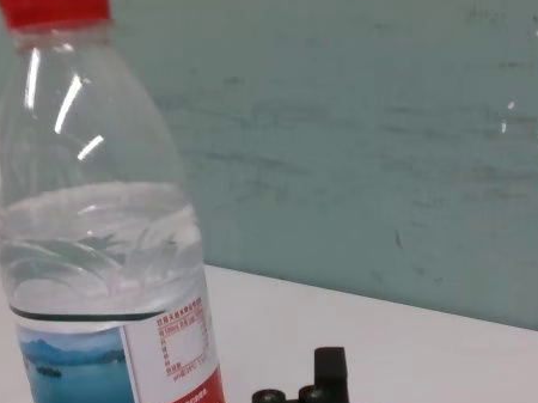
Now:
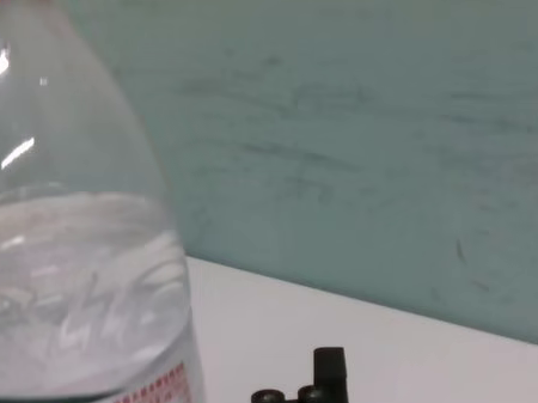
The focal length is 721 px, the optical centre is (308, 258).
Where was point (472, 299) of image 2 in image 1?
[410, 282]
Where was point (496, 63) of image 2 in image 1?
[424, 84]
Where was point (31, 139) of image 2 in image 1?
[100, 138]
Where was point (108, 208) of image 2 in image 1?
[151, 186]
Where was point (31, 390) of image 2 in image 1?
[103, 310]
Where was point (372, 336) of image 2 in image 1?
[326, 315]
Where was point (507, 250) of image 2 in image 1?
[437, 238]
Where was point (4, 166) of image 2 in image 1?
[81, 157]
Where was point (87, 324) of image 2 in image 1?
[140, 265]
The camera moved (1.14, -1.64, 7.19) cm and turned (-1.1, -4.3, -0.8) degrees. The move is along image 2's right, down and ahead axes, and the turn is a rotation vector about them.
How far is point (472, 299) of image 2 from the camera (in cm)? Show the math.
In image 1: (410, 282)
Lens distortion: small
Corrected for the turn = (410, 282) rotated by (1.1, 4.3, 0.8) degrees = (466, 270)
Parallax in y = 270 - 299 = -29 px
Pixels from centre = 270 - 258 = 12 px
Depth = (focal length × move down - pixels from centre × move ahead) / parallax = (721 × (-1.64) - 12 × 7.19) / (-29) = (-1182.44 - 86.28) / (-29) = -1268.72 / (-29) = 43.7 cm
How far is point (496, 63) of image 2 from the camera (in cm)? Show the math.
In image 1: (424, 84)
Lens distortion: small
Corrected for the turn = (424, 84) rotated by (1.1, 4.3, 0.8) degrees = (484, 69)
Parallax in x = 484 - 496 = -12 px
Pixels from centre = 484 - 308 = 176 px
Depth = (focal length × move right - pixels from centre × move ahead) / parallax = (721 × 1.14 - 176 × 7.19) / (-12) = (821.94 - 1265.44) / (-12) = -443.5 / (-12) = 37.0 cm
